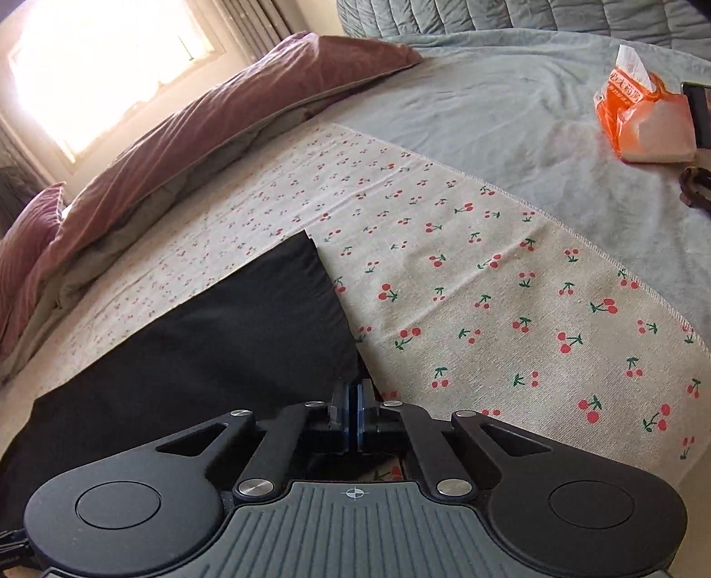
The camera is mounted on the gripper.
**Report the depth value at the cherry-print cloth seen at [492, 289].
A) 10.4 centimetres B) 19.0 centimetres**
B)

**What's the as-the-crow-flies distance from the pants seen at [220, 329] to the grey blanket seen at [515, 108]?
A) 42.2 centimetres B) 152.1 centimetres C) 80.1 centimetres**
A)

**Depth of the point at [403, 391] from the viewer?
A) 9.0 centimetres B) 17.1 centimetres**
B)

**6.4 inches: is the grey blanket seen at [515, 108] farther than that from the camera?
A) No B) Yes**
B)

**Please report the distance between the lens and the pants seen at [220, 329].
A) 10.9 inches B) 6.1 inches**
A)

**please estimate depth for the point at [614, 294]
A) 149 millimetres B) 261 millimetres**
A)

